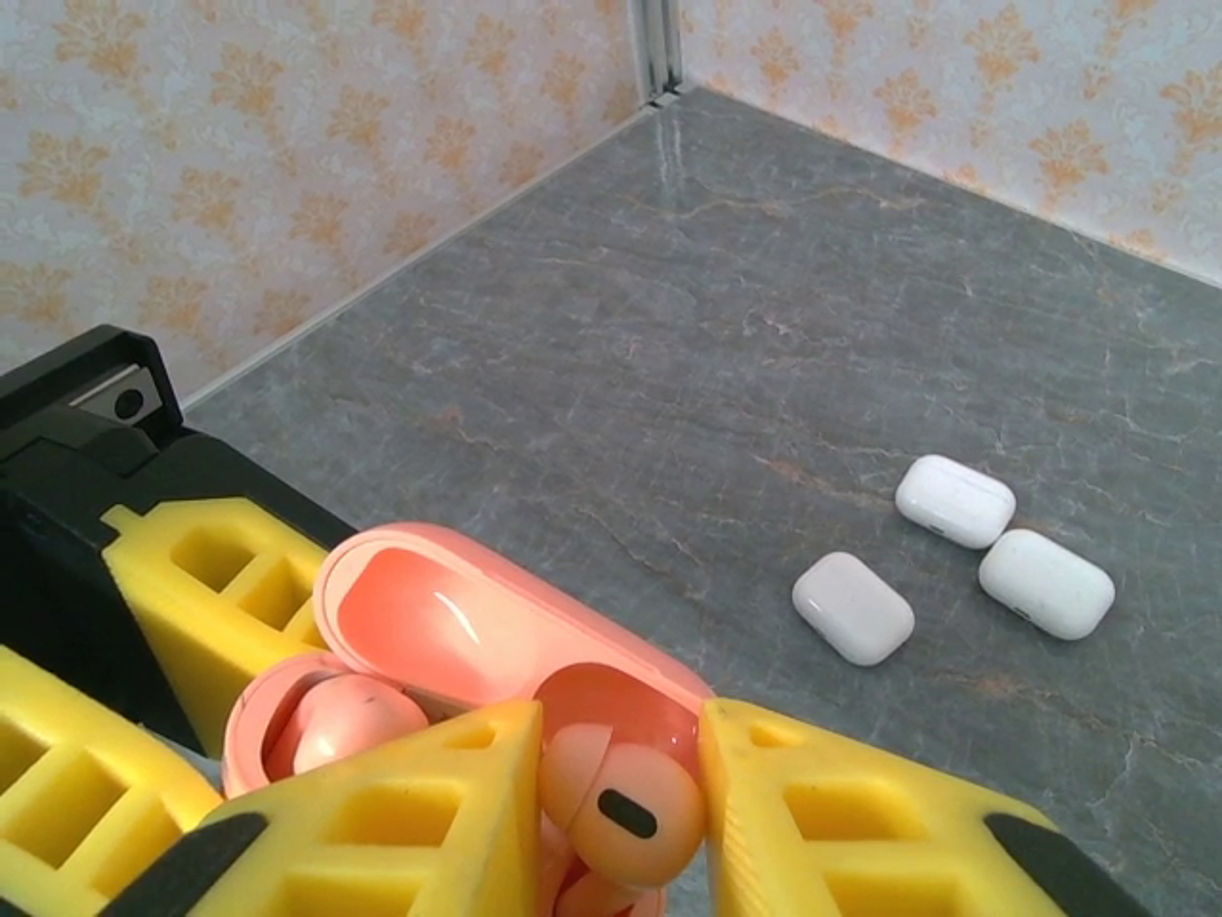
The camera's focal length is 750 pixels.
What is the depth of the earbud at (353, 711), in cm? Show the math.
Actual span ≈ 1.7 cm
Endpoints: (278, 740), (403, 693)
Span in pixels = √((403 - 278)² + (740 - 693)²) = 134 px
Distance from the camera = focal length × actual span / span in pixels = 750 × 1.7 / 134 = 9.5 cm
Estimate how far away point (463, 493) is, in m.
0.495
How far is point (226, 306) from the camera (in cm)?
65.0
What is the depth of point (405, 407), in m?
0.550
